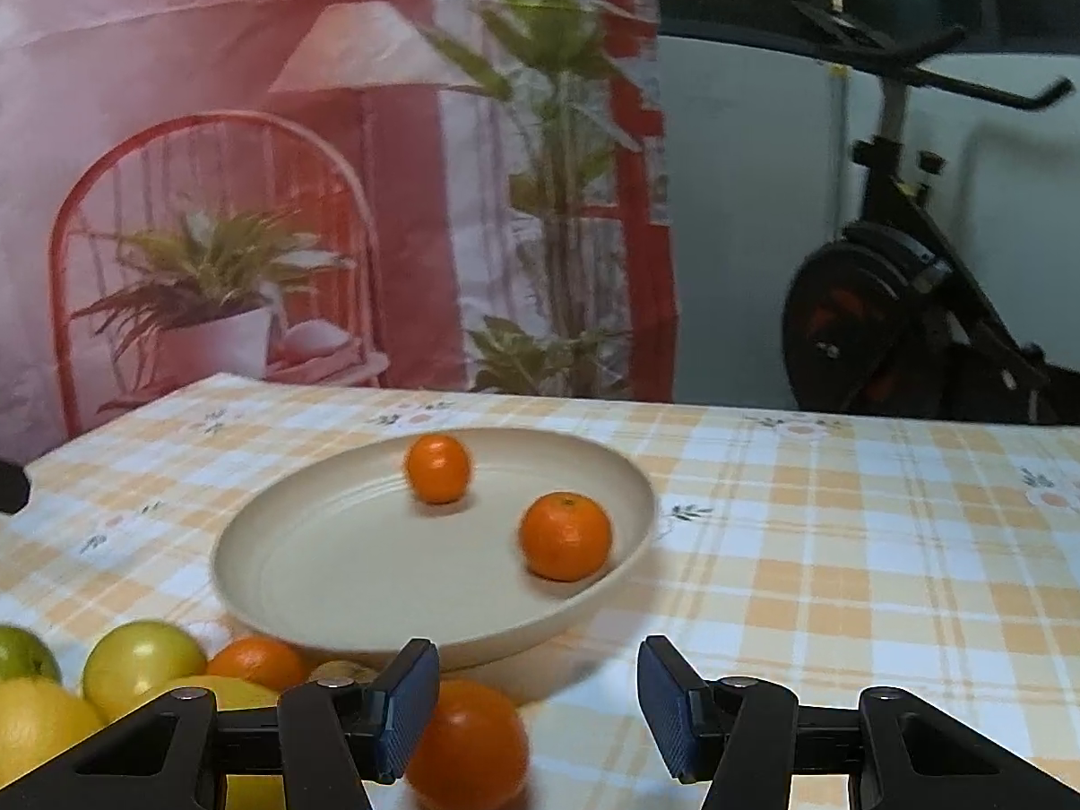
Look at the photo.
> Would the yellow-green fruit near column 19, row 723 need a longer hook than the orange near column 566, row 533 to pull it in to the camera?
no
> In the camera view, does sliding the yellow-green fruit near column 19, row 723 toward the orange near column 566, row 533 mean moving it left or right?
right
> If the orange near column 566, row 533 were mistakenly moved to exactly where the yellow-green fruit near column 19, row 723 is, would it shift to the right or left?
left
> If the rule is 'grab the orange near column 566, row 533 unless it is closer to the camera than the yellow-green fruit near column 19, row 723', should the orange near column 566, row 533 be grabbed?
yes
